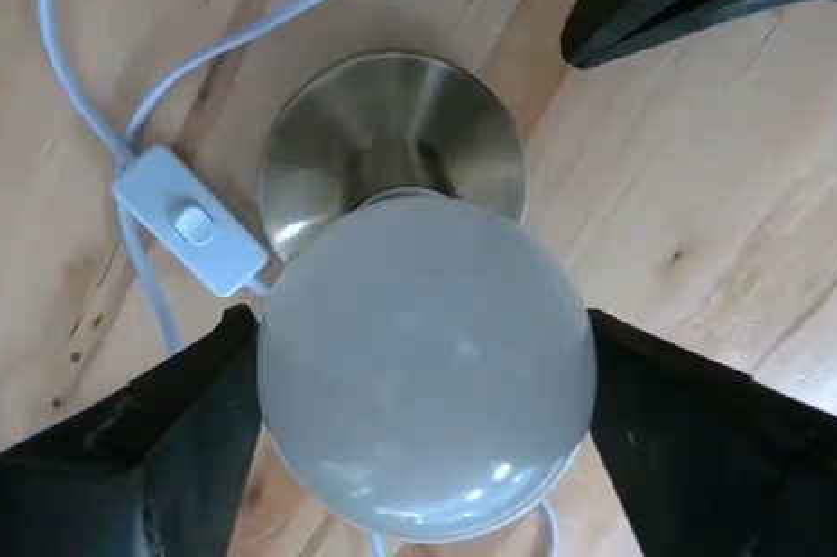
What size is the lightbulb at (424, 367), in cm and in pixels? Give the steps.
True span ≈ 5.3 cm
Endpoints: (290, 266), (561, 470)
Apparent span = √((561 - 290)² + (470 - 266)²) = 339 px
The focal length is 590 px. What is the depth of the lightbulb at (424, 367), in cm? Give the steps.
Depth = focal length · true span / apparent span = 590 · 5.3 / 339 = 9.2 cm
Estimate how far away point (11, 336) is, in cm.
25.5
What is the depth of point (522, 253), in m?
0.09
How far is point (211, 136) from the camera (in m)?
0.23
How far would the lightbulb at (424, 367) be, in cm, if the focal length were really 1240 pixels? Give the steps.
Depth = focal length · true span / apparent span = 1240 · 5.3 / 339 = 19.4 cm
